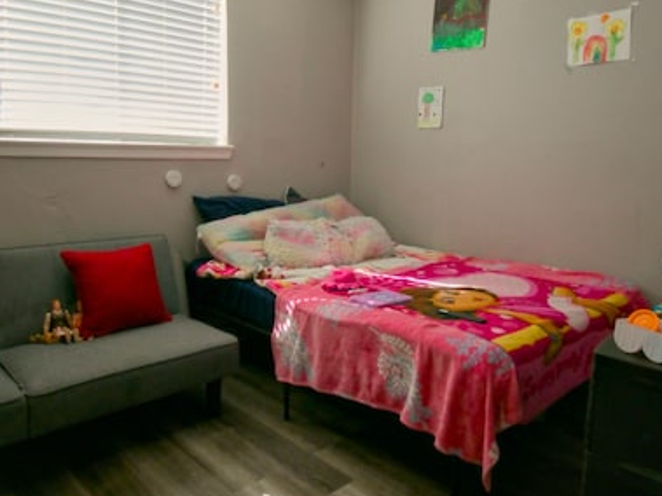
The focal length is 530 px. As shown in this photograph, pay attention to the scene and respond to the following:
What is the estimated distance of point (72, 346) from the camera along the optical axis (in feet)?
7.25

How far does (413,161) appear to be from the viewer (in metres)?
3.59

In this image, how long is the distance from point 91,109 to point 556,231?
257 cm

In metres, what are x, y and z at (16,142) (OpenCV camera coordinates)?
(-1.44, -0.49, 2.39)

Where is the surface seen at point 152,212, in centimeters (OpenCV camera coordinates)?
(-100, -20, 294)

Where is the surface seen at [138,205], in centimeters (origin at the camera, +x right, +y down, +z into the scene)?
(-105, -24, 288)

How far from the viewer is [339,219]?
11.6ft

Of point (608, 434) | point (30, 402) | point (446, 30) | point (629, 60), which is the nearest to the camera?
point (608, 434)

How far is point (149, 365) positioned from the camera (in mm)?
2118

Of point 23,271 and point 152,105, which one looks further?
point 152,105

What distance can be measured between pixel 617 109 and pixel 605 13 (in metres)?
0.49

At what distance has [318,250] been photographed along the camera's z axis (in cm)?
299

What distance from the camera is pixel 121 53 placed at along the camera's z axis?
8.98 ft

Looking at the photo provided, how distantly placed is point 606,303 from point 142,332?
6.75ft

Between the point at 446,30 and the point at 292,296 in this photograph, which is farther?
the point at 446,30

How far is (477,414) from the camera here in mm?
1740

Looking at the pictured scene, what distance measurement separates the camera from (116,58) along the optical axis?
107 inches

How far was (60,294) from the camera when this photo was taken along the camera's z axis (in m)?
2.43

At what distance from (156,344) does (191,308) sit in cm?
85

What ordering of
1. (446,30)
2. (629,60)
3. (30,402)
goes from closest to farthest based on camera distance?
(30,402), (629,60), (446,30)

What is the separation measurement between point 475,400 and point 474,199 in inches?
70.9

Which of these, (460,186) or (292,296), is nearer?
(292,296)

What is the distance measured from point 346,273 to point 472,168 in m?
1.20
